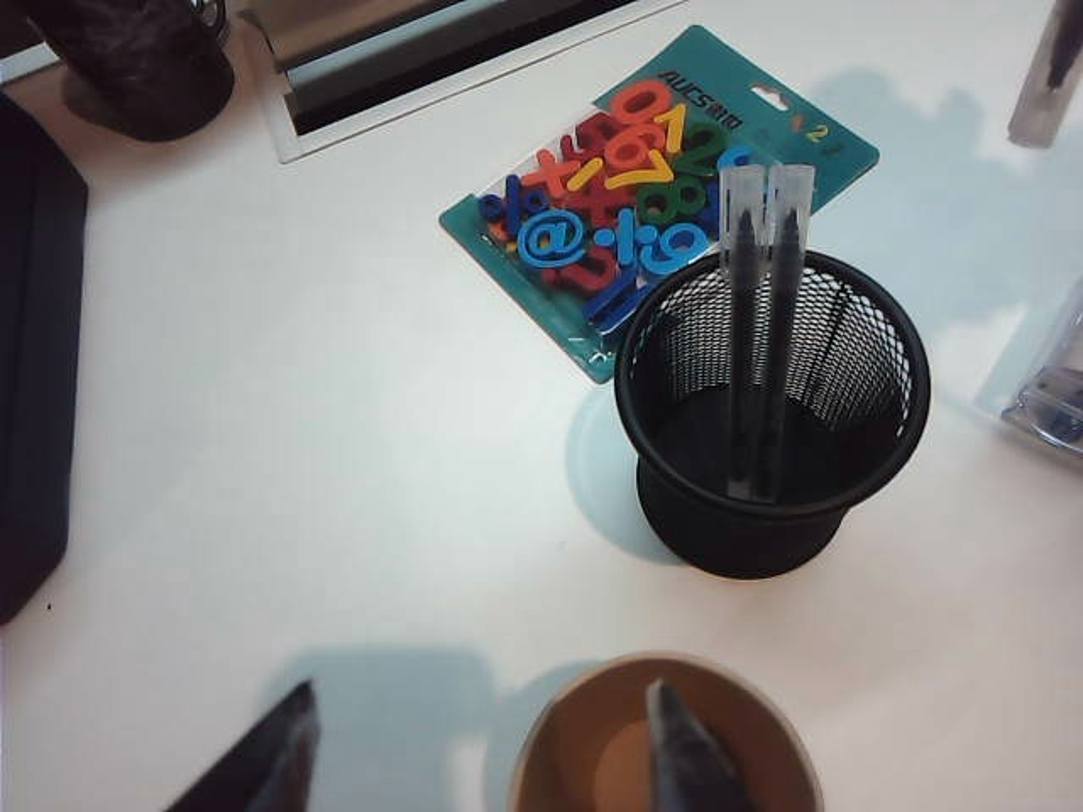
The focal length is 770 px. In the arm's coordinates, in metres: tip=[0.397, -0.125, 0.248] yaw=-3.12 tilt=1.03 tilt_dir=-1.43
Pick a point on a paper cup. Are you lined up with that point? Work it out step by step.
Paper cup: at (582, 770)
Where the gripper would land if it went straight down: (641, 797)
Gap right in the image ≈ -0.016 m
Gap up in the image ≈ 0.006 m
Image right, in the arm's axes = (cos(yaw), sin(yaw)) = (cos(-3.12), sin(-3.12)) = (-1.000, -0.022)
Image up, in the arm's axes = (-sin(yaw), cos(yaw)) = (0.022, -1.000)
Move = gap right · image right + gap up · image up = -0.016 · (-1.000, -0.022) + 0.006 · (0.022, -1.000) = (0.016, -0.006) m
Goal = tip + move = (0.397, -0.125) + (0.016, -0.006) = (0.413, -0.131) m
Length of the move = √(0.016² + (-0.006)²) = 0.017 m
Lined up (within 0.02 m)? 0.017 < 0.02, so yes
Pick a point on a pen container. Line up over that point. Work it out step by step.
Pen container: at (740, 538)
Where the gripper would land if it went straight down: (641, 797)
Gap right in the image ≈ 0.043 m
Gap up in the image ≈ 0.080 m
Image right, in the arm's axes = (cos(yaw), sin(yaw)) = (cos(-3.12), sin(-3.12)) = (-1.000, -0.022)
Image up, in the arm's axes = (-sin(yaw), cos(yaw)) = (0.022, -1.000)
Move = gap right · image right + gap up · image up = 0.043 · (-1.000, -0.022) + 0.080 · (0.022, -1.000) = (-0.041, -0.081) m
Goal = tip + move = (0.397, -0.125) + (-0.041, -0.081) = (0.356, -0.206) m
Length of the move = √((-0.041)² + (-0.081)²) = 0.091 m
Lined up to begin with (within 0.02 m)? 0.091 ≥ 0.02, so no
